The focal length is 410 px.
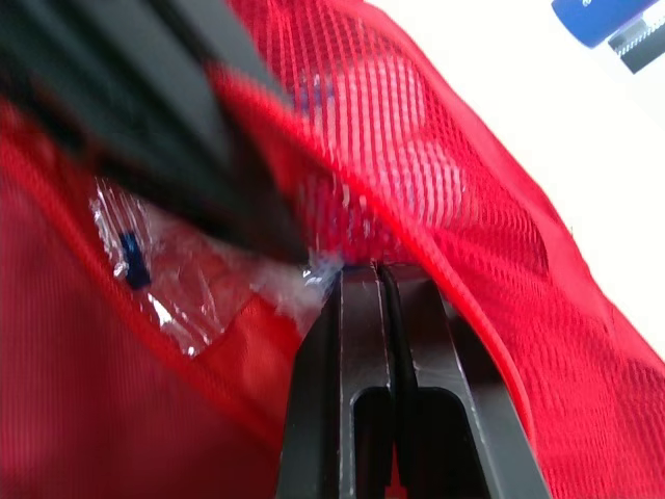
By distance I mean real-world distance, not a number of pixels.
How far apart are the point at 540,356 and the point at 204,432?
86 millimetres

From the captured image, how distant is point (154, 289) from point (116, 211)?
0.058ft

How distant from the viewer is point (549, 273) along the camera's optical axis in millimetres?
123

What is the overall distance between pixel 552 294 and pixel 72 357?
12.3 centimetres

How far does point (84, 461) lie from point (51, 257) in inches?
1.48

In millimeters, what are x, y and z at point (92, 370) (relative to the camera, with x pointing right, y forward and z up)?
(-45, 75, -23)

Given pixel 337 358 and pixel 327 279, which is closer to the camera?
pixel 337 358

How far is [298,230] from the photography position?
0.275 ft

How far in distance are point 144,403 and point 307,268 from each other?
0.130 feet

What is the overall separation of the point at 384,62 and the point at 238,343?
8.4 cm

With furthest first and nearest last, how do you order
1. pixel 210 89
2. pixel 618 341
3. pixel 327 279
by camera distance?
pixel 618 341, pixel 327 279, pixel 210 89

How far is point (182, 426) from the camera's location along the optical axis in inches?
2.92

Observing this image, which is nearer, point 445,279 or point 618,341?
point 445,279

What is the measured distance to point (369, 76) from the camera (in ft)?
0.356

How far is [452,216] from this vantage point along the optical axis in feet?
0.367

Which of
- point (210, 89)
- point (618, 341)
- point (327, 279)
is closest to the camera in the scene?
point (210, 89)

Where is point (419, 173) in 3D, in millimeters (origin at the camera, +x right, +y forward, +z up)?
(23, 108, 20)

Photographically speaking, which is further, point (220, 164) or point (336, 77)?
point (336, 77)

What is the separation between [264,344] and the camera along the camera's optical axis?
88 mm

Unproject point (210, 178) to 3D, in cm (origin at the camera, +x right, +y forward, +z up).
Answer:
(-2.0, 6.5, 1.1)

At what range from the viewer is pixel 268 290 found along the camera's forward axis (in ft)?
0.275

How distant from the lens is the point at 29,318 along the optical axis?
72mm

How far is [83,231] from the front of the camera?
7.7cm
